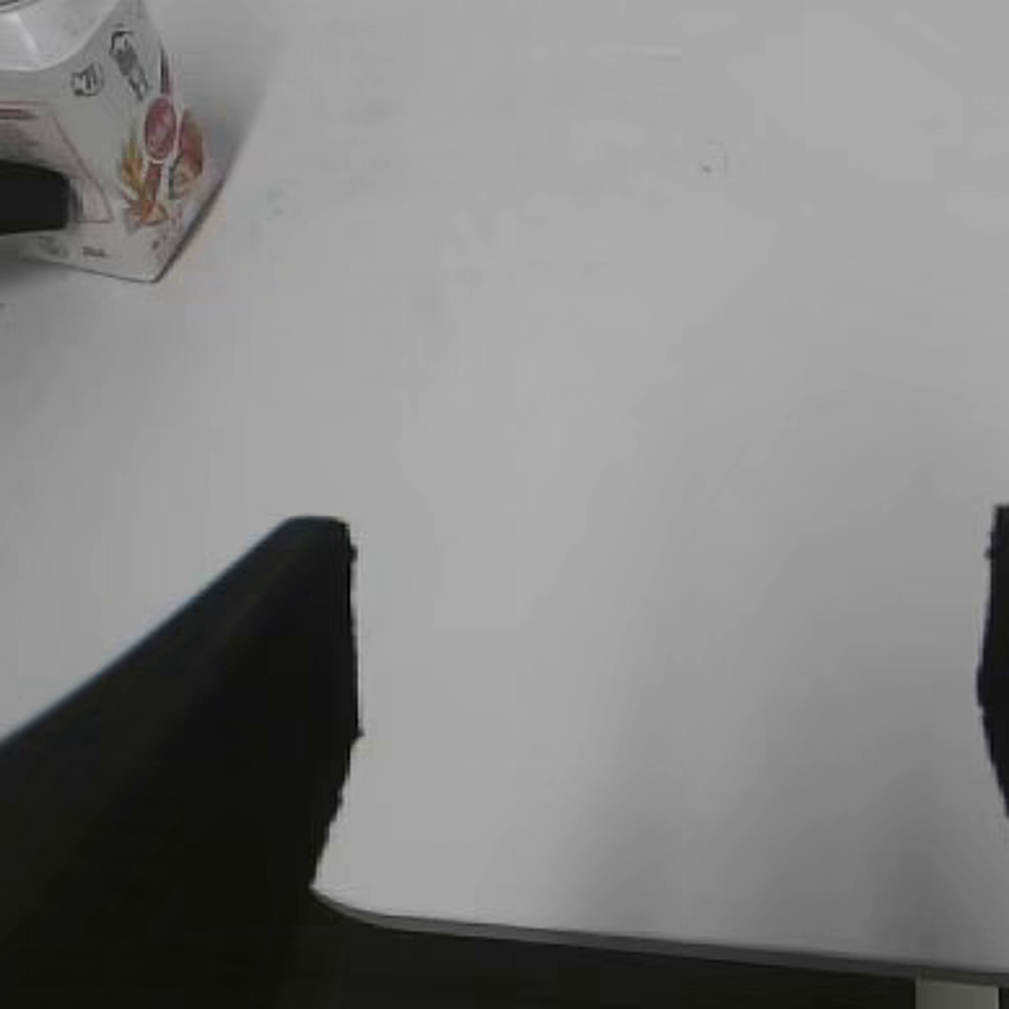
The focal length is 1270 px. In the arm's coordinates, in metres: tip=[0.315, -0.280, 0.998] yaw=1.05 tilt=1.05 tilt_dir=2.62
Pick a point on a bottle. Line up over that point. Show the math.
Bottle: at (81, 115)
Going straight down, the gripper lands: below the image
Gap right in the image ≈ -0.175 m
Gap up in the image ≈ 0.236 m
Image right, in the arm's axes = (cos(yaw), sin(yaw)) = (cos(1.05), sin(1.05)) = (0.498, 0.867)
Image up, in the arm's axes = (-sin(yaw), cos(yaw)) = (-0.867, 0.498)
Move = gap right × image right + gap up × image up = -0.175 × (0.498, 0.867) + 0.236 × (-0.867, 0.498) = (-0.292, -0.034) m
Goal = tip + move = (0.315, -0.280) + (-0.292, -0.034) = (0.023, -0.314) m
Distance to move = √((-0.292)² + (-0.034)²) = 0.294 m
Lined up before the move (within 0.02 m)? 0.294 ≥ 0.02, so no
